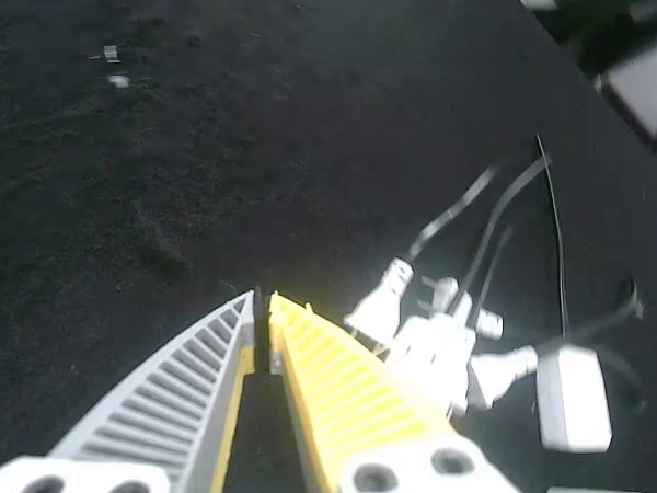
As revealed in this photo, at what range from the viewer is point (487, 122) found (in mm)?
297

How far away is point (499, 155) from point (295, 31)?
0.14 m

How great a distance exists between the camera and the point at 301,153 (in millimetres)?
234

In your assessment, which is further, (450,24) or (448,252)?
(450,24)

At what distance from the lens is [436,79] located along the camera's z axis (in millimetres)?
285

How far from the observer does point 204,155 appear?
21.2 cm

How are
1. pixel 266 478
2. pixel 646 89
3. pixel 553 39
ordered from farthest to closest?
pixel 646 89 → pixel 553 39 → pixel 266 478

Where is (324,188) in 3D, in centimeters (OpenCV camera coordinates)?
(-0.2, -2.7, 23.6)

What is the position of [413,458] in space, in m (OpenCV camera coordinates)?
(0.012, 0.031, 0.074)

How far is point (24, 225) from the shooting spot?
176 mm

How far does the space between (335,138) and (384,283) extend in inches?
2.99

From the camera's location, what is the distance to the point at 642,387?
0.999 ft

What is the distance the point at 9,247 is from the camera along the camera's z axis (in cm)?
17.3

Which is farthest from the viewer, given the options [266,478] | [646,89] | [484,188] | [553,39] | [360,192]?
[646,89]

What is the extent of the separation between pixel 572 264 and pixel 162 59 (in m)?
0.25

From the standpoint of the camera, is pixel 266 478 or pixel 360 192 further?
pixel 360 192

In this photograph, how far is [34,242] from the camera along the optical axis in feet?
0.58

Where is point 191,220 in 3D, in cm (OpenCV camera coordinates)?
(-5.7, -1.1, 20.4)

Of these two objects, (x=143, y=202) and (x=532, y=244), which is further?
(x=532, y=244)

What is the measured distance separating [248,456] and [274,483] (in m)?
0.01

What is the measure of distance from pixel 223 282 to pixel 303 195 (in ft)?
0.18

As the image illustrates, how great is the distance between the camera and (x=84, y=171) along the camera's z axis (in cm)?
19.0

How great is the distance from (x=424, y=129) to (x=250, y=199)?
11.2 centimetres
